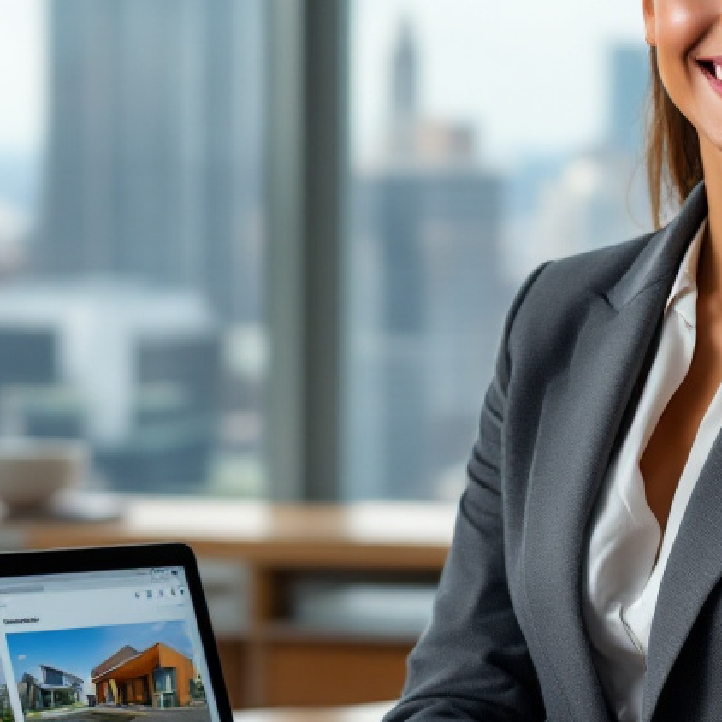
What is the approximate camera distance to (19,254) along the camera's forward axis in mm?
4444

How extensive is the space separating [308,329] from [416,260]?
10.1 inches

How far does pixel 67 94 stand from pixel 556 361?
270 cm

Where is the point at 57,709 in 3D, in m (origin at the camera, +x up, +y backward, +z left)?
(-0.25, -1.58, 0.22)

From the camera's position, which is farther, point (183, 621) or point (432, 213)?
point (432, 213)

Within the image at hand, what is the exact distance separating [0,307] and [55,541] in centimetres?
79

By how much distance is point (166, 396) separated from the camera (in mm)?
4451

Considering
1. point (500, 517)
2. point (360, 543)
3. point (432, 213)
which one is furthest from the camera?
point (432, 213)

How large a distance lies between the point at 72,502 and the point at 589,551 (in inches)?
98.0

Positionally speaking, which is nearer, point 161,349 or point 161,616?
point 161,616

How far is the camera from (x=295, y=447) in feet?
14.4

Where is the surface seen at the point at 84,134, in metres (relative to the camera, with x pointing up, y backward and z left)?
(0.46, -4.43, 0.56)

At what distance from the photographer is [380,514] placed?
4.13m

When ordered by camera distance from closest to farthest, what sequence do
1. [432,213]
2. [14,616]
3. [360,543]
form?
[14,616] < [360,543] < [432,213]

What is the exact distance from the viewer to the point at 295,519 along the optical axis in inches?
158

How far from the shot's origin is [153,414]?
4.45 meters

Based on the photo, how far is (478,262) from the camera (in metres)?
4.33

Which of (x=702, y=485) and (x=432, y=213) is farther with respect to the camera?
(x=432, y=213)

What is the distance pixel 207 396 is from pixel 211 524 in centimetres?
54

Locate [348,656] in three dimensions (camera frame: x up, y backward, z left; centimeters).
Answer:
(-50, -372, 2)

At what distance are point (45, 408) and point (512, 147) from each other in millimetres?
1088

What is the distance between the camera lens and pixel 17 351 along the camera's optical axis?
446cm

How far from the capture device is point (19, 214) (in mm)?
4434
